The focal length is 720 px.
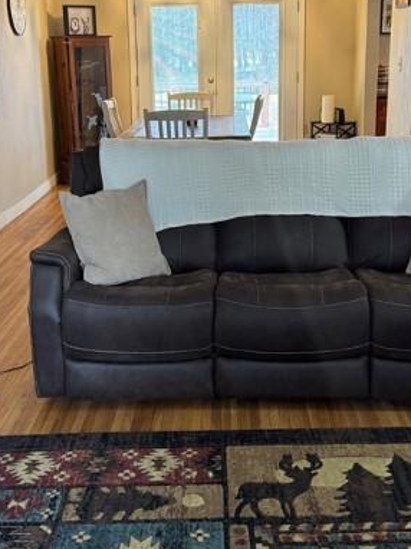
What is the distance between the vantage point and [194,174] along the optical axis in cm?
341

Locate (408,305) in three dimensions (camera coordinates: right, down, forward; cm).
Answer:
(80, 12, 285)

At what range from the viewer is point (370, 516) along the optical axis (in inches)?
92.8

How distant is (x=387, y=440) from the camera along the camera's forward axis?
277cm

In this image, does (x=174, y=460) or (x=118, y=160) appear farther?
(x=118, y=160)

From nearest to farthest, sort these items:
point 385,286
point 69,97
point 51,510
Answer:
1. point 51,510
2. point 385,286
3. point 69,97

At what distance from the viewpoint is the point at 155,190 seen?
133 inches

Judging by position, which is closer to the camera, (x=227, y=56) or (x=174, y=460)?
(x=174, y=460)

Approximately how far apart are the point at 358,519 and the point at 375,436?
51 cm

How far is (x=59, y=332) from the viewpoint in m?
2.97

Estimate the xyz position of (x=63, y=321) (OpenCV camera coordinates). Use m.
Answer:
(-0.57, 0.18, 2.95)

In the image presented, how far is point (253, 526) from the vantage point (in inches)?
91.3

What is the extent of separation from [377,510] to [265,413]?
720 millimetres

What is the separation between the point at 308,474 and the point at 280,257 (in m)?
1.11

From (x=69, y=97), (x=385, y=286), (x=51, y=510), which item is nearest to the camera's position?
(x=51, y=510)

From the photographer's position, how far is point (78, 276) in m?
3.08

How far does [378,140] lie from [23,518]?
7.40 ft

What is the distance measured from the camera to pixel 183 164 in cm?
341

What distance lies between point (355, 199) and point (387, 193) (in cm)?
15

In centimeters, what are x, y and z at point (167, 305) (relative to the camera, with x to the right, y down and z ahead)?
(-15, 12, 291)

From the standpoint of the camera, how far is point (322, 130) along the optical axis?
7665 mm

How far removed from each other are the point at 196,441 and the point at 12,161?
13.9 ft

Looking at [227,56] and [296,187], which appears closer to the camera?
[296,187]
